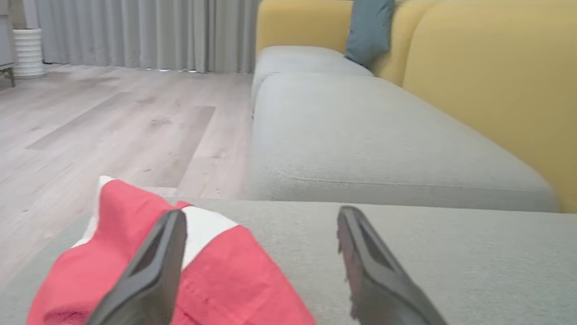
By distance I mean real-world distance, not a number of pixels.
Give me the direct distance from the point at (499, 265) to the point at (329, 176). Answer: approx 34.3 centimeters
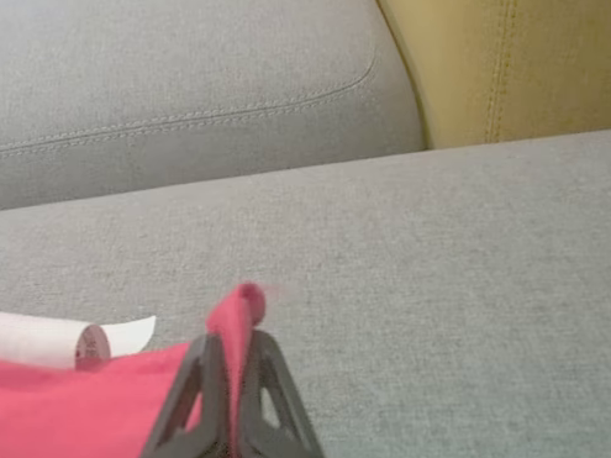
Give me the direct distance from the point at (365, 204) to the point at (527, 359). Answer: approx 11.1 centimeters
